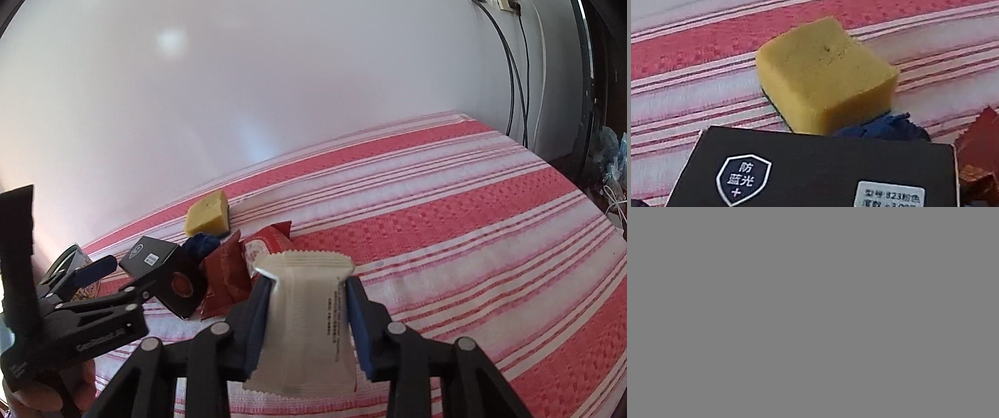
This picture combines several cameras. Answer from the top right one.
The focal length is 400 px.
Which of these is closer to the viewer: the black box near (812, 196) or the yellow sponge near (826, 74)?
A: the black box
B: the yellow sponge
A
How long would a straight line from the black box near (812, 196) to the yellow sponge near (826, 74) be?
A: 8.9 cm
B: 4.2 cm
A
teleop here, will the yellow sponge near (826, 74) fit between the pads at 10 cm open?
A: Yes
B: No
A
